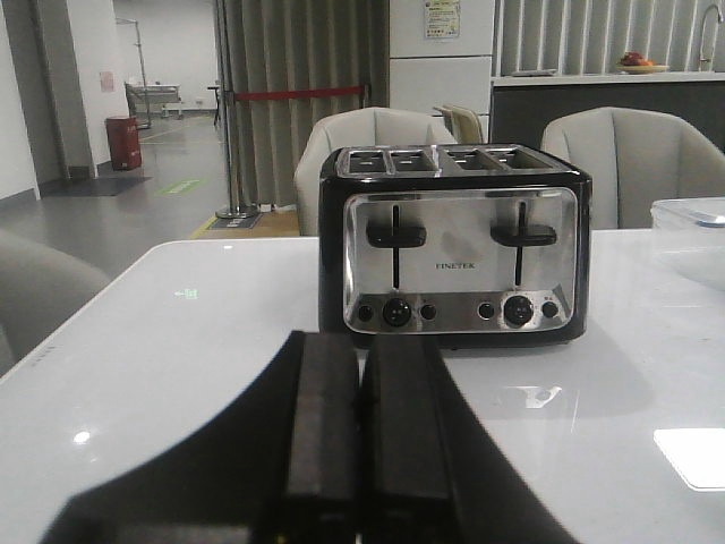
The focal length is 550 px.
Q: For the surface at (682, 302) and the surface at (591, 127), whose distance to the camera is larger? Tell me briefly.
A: The surface at (591, 127).
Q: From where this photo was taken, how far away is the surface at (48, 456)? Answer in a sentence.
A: That's 41.4 centimeters.
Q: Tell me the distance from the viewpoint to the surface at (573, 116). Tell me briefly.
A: Somewhere near 138.9 centimeters.
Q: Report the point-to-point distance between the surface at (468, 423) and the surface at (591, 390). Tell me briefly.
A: Approximately 44.5 centimeters.
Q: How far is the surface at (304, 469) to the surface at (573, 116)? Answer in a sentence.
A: That's roughly 146.2 centimeters.
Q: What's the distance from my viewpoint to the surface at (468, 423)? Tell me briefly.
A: Somewhere near 8.6 centimeters.
